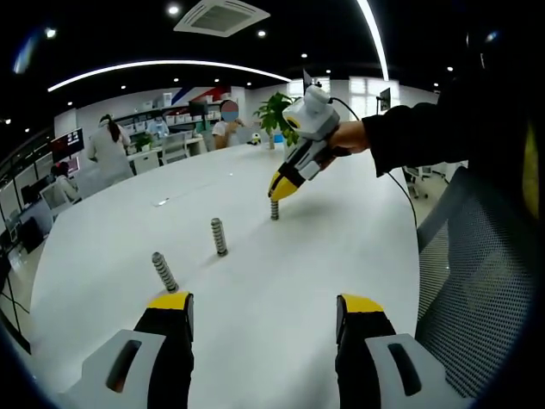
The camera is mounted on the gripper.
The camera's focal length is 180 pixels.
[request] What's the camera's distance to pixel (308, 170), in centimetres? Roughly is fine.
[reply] 28 centimetres.
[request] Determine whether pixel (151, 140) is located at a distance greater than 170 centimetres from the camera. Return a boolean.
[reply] True
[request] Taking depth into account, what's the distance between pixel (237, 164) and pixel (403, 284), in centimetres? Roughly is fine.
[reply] 74 centimetres.
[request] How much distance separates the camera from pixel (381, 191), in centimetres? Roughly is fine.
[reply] 46 centimetres.
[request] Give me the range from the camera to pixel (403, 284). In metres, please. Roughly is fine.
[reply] 0.18 metres.
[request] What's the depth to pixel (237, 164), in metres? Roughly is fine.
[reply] 0.78 metres.
